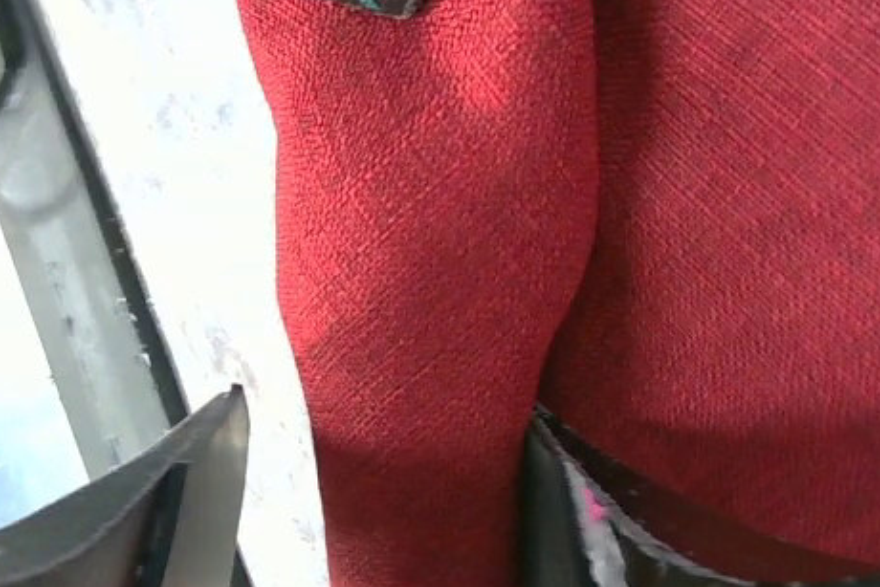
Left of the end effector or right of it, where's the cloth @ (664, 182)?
right

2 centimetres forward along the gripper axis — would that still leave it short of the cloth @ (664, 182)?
no

